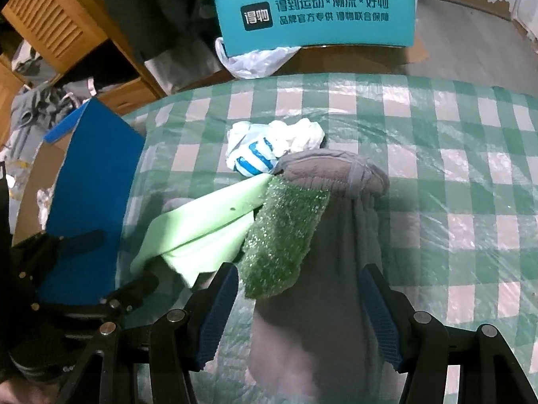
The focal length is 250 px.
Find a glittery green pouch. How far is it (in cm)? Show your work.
Location: (276, 247)
Edge pixels: (255, 298), (300, 187)
Apparent size = sqrt((300 - 255)^2 + (298 - 187)^2) = 120 px
Physical size: about 7.7 cm
Distance = focal length * physical size / apparent size = 250 * 7.7 / 120 = 16.0 cm
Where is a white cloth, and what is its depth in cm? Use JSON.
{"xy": [256, 148], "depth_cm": 20.6}
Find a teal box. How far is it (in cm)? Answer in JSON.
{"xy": [311, 10], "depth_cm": 30.7}
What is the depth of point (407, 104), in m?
0.230
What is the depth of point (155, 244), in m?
0.181
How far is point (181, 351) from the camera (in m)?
0.061
